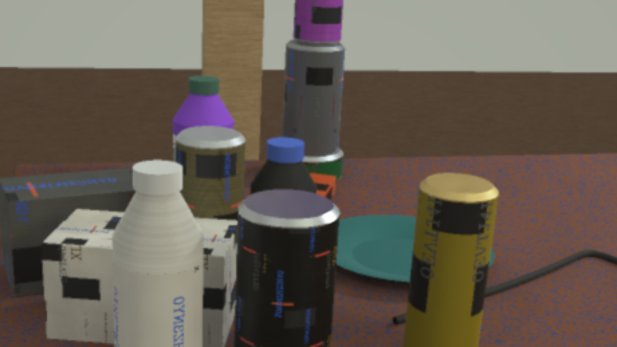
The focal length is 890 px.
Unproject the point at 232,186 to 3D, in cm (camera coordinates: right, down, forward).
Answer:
(-5.8, 1.0, 67.5)

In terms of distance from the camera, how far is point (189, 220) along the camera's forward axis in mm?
550

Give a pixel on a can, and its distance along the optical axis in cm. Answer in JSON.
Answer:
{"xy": [285, 288], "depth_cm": 55.3}

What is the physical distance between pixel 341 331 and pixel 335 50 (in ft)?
1.299

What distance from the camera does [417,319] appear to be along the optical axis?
60.6cm

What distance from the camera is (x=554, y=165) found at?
114.6cm

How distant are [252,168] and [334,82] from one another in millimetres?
157

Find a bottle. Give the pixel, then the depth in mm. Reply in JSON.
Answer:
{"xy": [157, 287], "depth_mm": 539}

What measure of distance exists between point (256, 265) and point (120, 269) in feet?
0.276

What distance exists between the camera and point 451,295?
1.933ft

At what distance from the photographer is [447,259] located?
58.2 centimetres

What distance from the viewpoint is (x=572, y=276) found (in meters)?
0.793

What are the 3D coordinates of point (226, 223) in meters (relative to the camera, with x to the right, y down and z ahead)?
(-0.062, 0.037, 0.666)

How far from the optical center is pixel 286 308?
0.557m

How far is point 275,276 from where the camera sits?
551 millimetres
